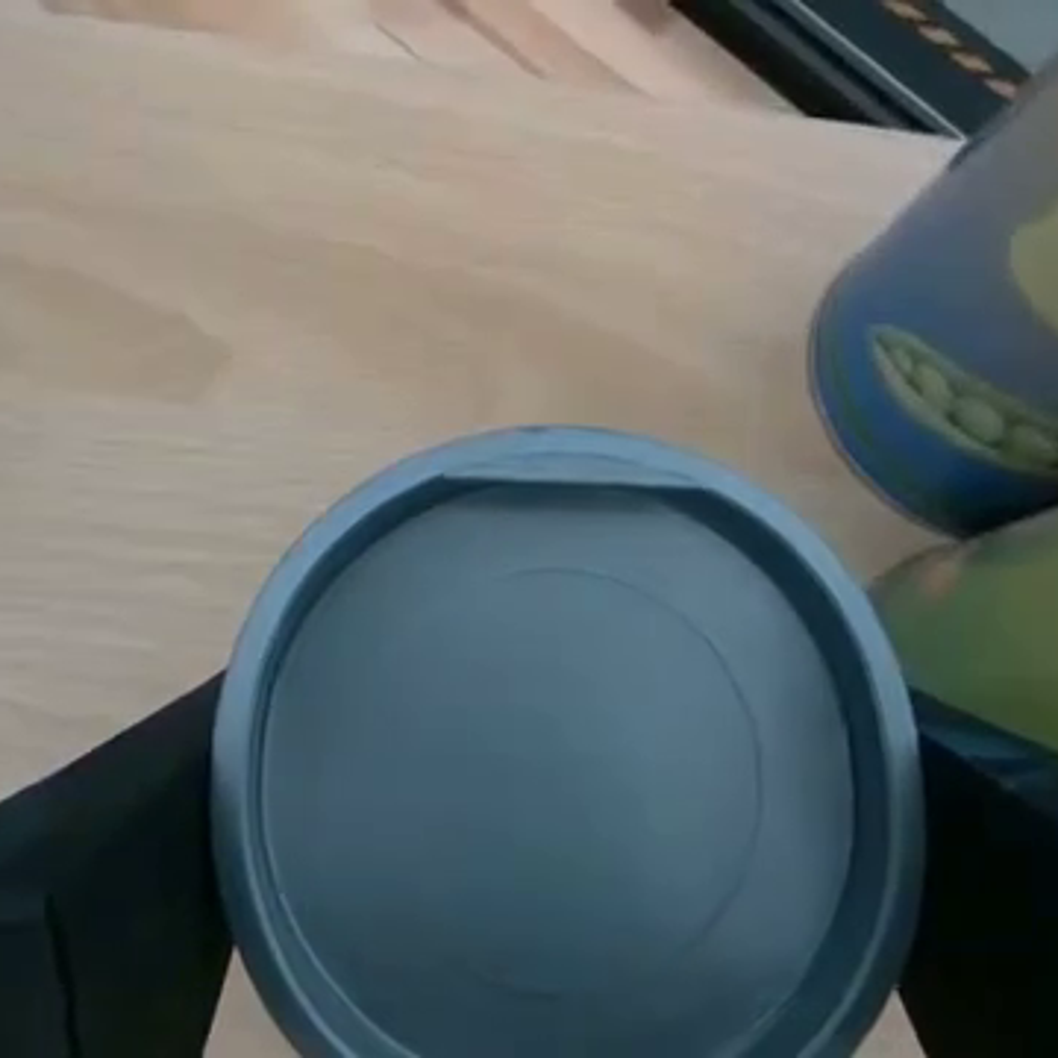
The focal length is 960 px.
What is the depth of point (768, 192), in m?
0.198
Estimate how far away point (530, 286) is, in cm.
18.9
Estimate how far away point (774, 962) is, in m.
0.086
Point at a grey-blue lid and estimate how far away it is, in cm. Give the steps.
Pixel: (568, 809)
Endpoints: (216, 742), (915, 742)
Apparent span = 915 − 216 = 699 px
Physical span ≈ 6.2 cm
Distance = focal length × physical span ÷ apparent span = 960 × 6.2 ÷ 699 = 8.5 cm
